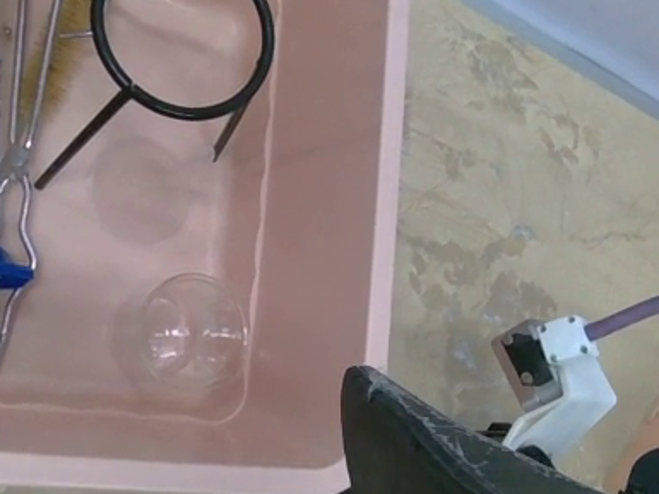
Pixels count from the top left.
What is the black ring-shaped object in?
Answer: the pink bin
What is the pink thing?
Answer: a plastic bin
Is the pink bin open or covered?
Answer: open
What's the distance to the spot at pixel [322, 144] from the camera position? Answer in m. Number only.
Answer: 0.374
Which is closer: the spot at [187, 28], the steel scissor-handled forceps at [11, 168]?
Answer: steel scissor-handled forceps
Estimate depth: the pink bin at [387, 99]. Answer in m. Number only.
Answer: 0.331
